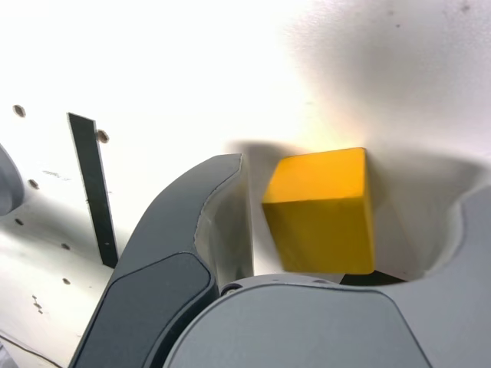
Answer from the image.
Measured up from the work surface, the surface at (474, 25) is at 0.0 cm.
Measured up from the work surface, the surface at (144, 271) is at 9.6 cm.
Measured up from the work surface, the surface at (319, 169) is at 1.8 cm.
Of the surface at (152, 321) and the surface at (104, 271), the surface at (104, 271) is lower.
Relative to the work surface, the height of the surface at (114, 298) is 10.4 cm.
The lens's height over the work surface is 13.4 cm.
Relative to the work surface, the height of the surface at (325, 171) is 1.9 cm.
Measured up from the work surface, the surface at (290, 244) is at 4.2 cm.
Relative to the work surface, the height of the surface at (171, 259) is 9.2 cm.
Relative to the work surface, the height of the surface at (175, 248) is 8.8 cm.
